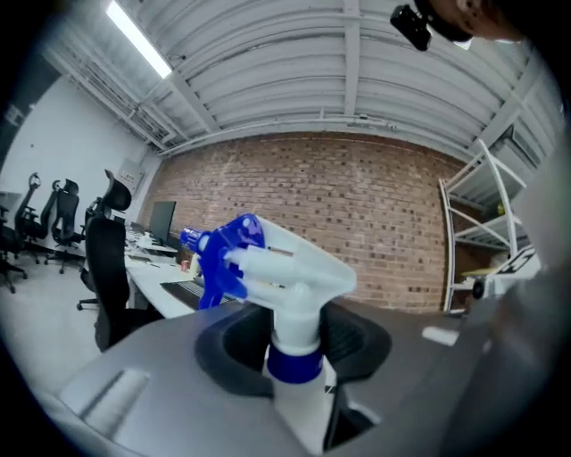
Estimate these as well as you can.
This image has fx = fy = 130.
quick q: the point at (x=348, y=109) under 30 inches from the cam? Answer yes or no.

no

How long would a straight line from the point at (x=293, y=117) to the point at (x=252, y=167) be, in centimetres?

That's roughly 92.0 centimetres.

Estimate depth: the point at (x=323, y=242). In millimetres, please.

Roughly 991 millimetres.

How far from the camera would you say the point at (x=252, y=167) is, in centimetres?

The point at (x=252, y=167) sits about 131.2 centimetres away.

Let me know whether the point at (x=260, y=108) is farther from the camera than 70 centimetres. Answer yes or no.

yes

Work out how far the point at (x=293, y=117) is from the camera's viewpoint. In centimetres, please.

Roughly 143.9 centimetres.

